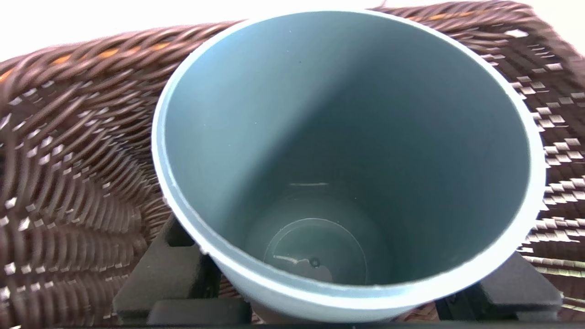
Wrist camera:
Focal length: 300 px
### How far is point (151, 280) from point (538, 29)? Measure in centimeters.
24.0

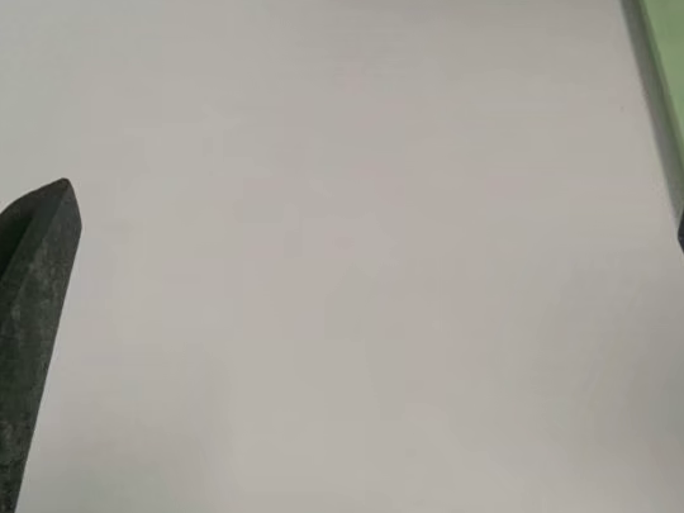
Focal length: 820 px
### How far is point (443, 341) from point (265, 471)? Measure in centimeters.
10.5

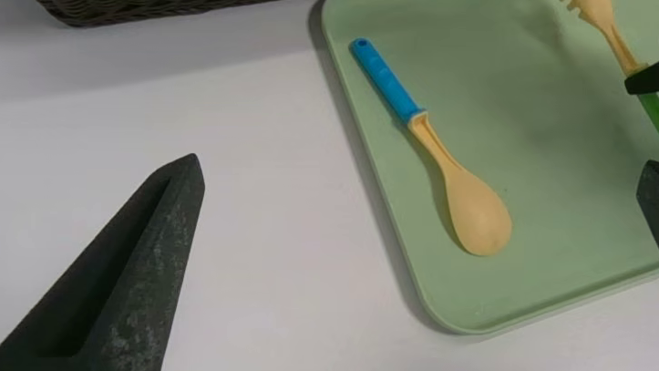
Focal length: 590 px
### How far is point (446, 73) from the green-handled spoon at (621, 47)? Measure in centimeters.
12.5

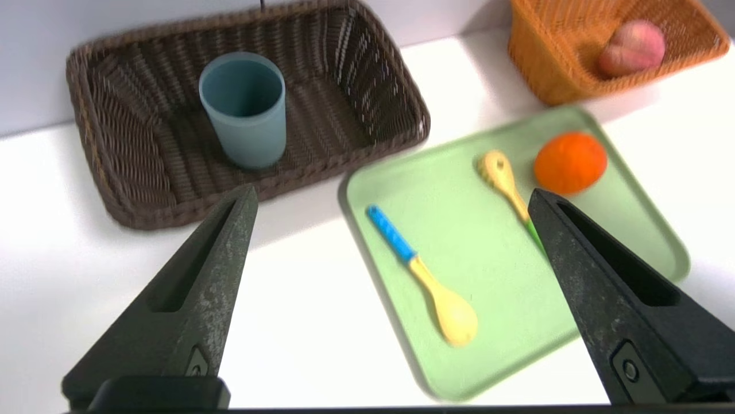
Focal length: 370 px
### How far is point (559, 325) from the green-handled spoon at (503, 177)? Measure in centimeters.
17.9

